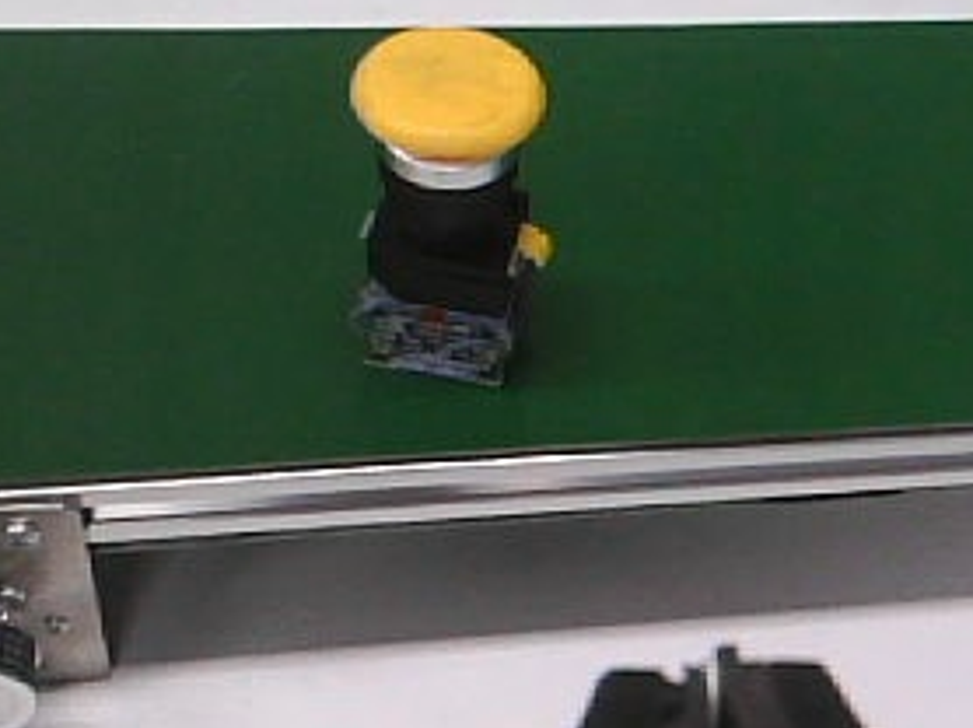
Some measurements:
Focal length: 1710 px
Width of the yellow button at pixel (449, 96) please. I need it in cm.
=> 3.8cm wide.
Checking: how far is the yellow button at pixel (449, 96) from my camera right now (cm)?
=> The yellow button at pixel (449, 96) sits about 33.8cm away.
